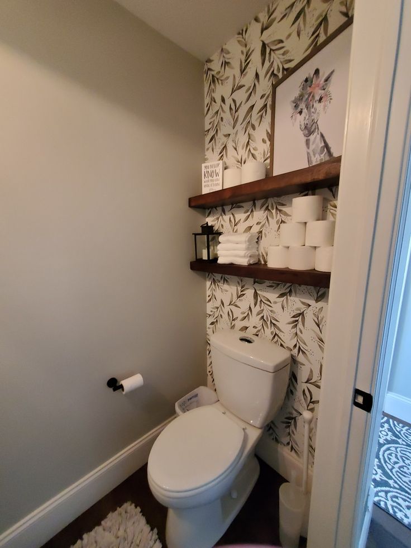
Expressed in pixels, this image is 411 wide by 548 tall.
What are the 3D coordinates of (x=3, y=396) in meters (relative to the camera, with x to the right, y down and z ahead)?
(-0.83, 0.51, 0.86)

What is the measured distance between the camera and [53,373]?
970 mm

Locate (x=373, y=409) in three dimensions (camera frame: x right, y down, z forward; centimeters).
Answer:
(48, 38, 59)

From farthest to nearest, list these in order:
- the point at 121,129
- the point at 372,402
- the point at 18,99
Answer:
the point at 121,129 > the point at 18,99 > the point at 372,402

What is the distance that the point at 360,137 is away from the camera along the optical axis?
0.52 m

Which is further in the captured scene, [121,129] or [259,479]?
[259,479]

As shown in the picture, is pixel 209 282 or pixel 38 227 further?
pixel 209 282

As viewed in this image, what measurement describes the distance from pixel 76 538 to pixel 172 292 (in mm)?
1252

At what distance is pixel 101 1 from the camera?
0.94 m

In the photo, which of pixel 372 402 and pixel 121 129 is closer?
pixel 372 402

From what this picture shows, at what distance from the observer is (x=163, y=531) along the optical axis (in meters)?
1.01

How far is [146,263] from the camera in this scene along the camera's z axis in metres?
1.21

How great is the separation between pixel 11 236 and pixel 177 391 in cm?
130

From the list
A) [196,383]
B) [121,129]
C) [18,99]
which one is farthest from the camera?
[196,383]

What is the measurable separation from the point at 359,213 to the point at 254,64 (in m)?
1.13

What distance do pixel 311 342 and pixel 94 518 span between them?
4.67 feet

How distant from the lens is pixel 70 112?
2.99ft

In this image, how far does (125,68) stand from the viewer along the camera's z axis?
3.42 feet

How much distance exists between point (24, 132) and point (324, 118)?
4.02 feet

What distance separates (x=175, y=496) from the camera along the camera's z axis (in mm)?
791

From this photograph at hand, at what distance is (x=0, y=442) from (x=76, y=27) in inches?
70.0

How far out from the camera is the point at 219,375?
121 centimetres

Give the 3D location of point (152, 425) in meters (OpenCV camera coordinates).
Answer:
(-0.34, 0.99, 1.36)
